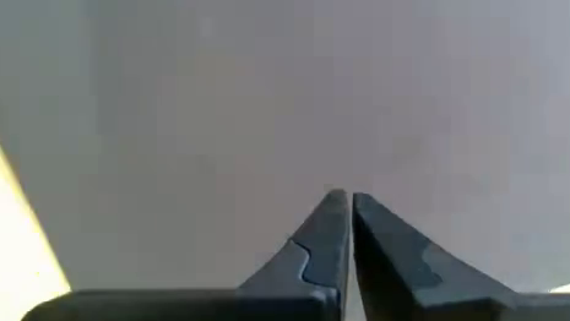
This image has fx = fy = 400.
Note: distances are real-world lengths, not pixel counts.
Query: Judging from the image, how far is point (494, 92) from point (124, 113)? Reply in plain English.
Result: The straight-line distance between point (494, 92) and point (124, 113) is 5.2 in.
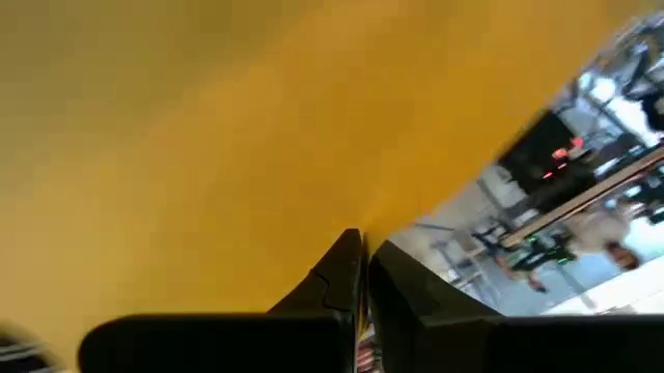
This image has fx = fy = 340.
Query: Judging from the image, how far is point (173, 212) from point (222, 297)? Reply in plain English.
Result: The straight-line distance between point (173, 212) and point (222, 297) is 1.9 in.
